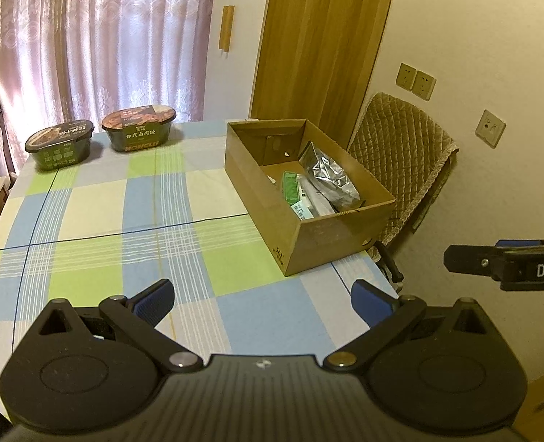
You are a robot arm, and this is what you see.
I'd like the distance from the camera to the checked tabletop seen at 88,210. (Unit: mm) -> approximately 479 millimetres
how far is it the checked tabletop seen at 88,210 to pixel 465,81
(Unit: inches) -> approximately 42.6 inches
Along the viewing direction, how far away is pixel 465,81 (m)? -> approximately 0.597 metres
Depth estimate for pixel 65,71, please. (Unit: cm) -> approximately 100.5 centimetres
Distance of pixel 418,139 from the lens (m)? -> approximately 0.775 metres
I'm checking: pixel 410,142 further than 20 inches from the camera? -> yes
